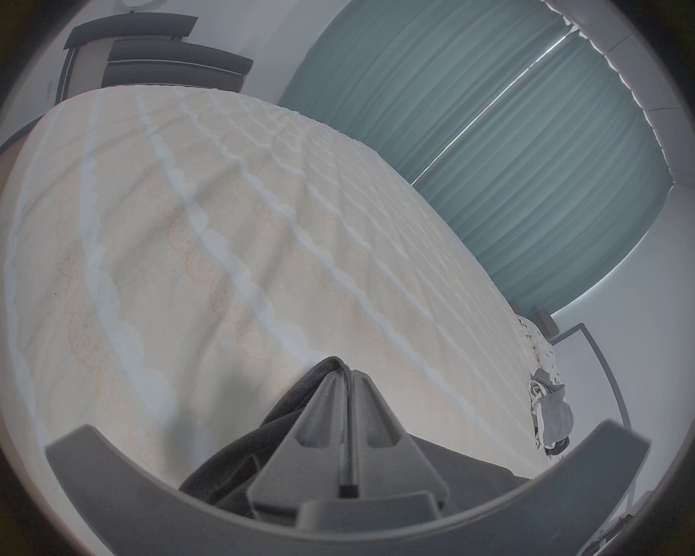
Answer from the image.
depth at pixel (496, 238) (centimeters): 121.1
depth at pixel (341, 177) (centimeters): 33.3
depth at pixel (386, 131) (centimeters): 124.2
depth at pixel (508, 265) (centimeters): 123.4
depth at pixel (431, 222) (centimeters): 65.6
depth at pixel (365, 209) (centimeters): 30.6
